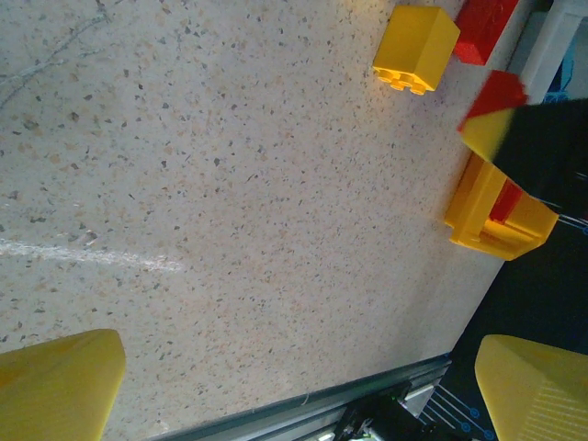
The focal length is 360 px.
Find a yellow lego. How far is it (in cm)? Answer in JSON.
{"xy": [419, 39], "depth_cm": 20.7}
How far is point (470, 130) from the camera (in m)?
0.244
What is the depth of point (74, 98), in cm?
13.2
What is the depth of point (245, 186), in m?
0.203
